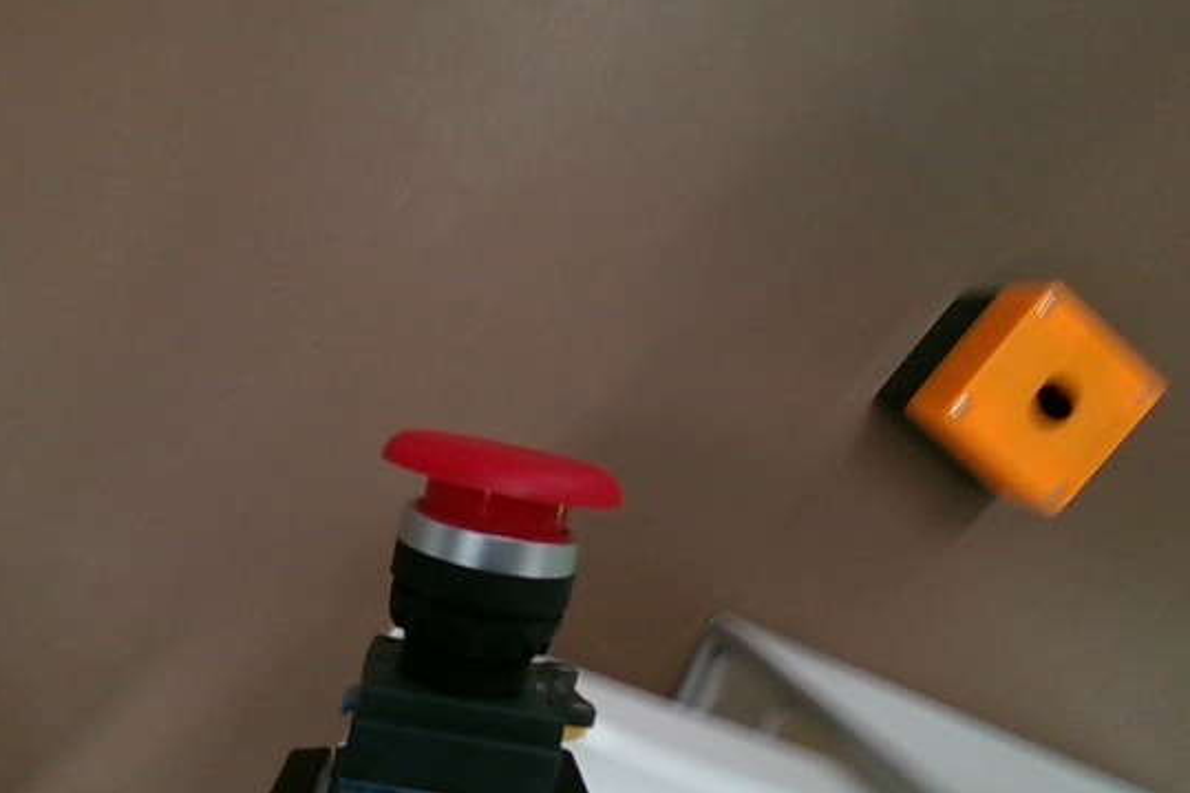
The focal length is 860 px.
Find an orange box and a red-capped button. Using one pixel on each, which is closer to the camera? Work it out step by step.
Orange box: at (1040, 389), depth ≈ 38.4 cm
Red-capped button: at (491, 487), depth ≈ 12.2 cm
Comparison: 12.2 < 38.4
Closer: red-capped button
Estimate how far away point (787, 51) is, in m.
0.404
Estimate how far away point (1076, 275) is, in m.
0.435
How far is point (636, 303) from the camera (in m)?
0.420
